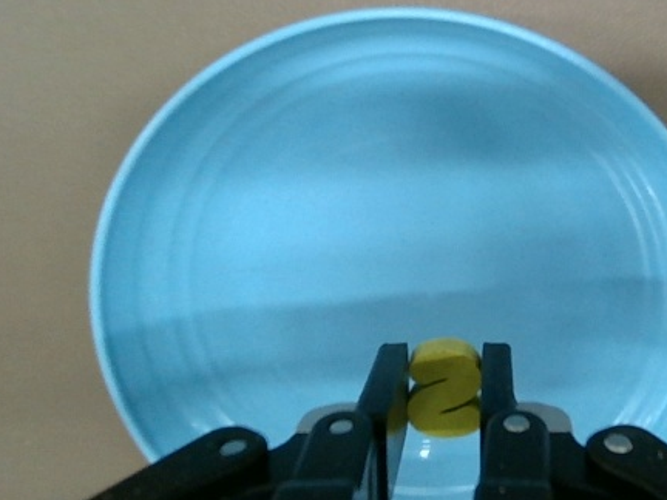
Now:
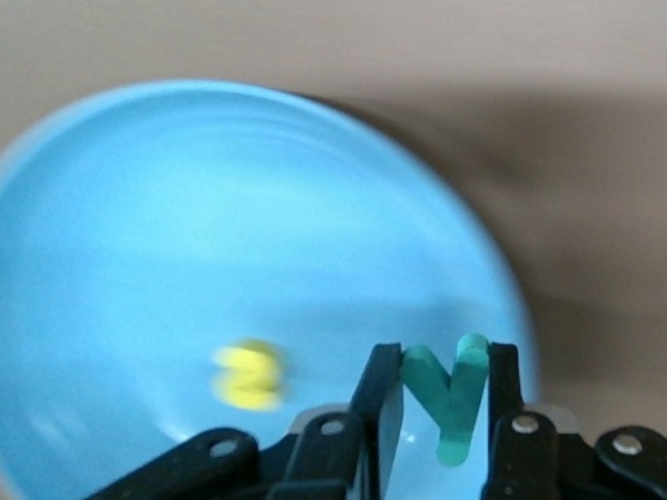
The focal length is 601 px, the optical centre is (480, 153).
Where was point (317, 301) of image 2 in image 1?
[472, 243]
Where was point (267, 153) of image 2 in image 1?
[403, 92]
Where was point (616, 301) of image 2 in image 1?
out of view
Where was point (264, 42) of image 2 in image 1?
out of view
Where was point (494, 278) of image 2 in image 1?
out of view
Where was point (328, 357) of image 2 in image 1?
[491, 300]
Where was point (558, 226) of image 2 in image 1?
out of view
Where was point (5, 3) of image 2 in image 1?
out of view
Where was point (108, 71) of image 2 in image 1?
[210, 40]
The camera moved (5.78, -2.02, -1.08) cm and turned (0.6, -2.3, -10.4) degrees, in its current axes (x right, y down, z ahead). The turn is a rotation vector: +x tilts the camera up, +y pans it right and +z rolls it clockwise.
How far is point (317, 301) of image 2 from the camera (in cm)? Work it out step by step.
In image 1: (472, 243)
Lens distortion: small
With the camera's turn undone = (472, 243) rotated by (-0.6, 2.3, 10.4) degrees = (479, 249)
Disparity in x = 479 - 317 = 162 px
Pixels from centre = 479 - 480 = -1 px
Depth = (focal length * move right - pixels from centre * move ahead) / disparity = (601 * 5.78 - (-1) * (-1.08)) / 162 = (3473.78 - 1.08) / 162 = 3472.7 / 162 = 21.4 cm
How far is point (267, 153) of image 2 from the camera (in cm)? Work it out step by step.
In image 1: (403, 92)
Lens distortion: small
With the camera's turn undone = (403, 92) rotated by (-0.6, 2.3, 10.4) degrees = (439, 88)
Disparity in x = 439 - 267 = 172 px
Pixels from centre = 439 - 480 = -41 px
Depth = (focal length * move right - pixels from centre * move ahead) / disparity = (601 * 5.78 - (-41) * (-1.08)) / 172 = (3473.78 - 44.28) / 172 = 3429.5 / 172 = 19.9 cm
